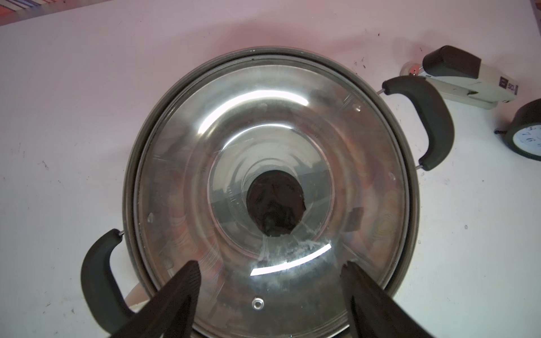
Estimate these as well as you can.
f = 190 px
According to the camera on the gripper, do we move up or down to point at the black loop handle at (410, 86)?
up
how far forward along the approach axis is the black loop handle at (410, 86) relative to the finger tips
12.7 centimetres
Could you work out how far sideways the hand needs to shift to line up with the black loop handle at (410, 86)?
right: 13.0 centimetres
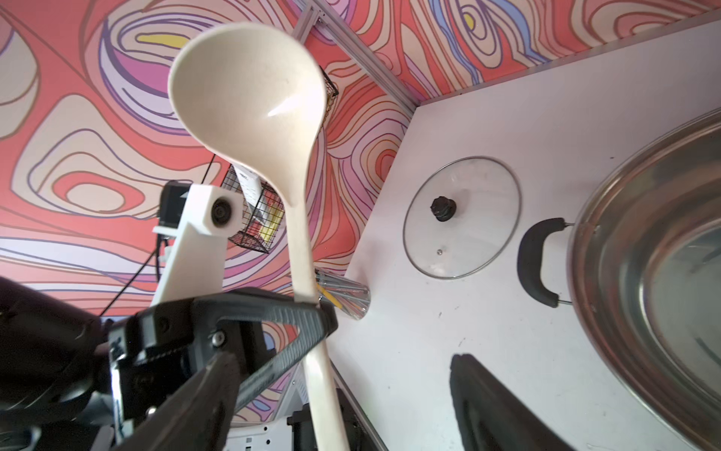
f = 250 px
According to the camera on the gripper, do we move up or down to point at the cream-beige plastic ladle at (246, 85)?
up
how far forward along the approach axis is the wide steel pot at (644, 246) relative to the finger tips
18.5 centimetres
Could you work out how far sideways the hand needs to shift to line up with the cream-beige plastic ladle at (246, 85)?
left: 6.4 centimetres
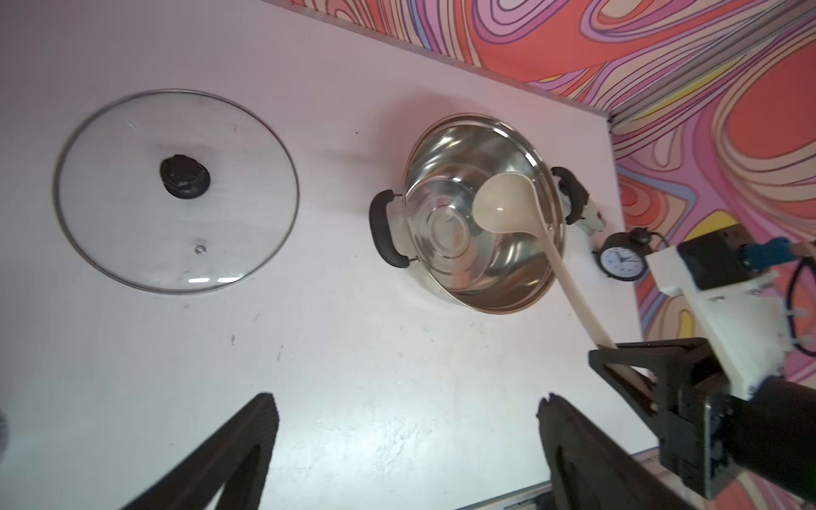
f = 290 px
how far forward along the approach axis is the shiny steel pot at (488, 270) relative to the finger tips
37.0 centimetres
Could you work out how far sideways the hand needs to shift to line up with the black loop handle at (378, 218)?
left: 3.4 centimetres
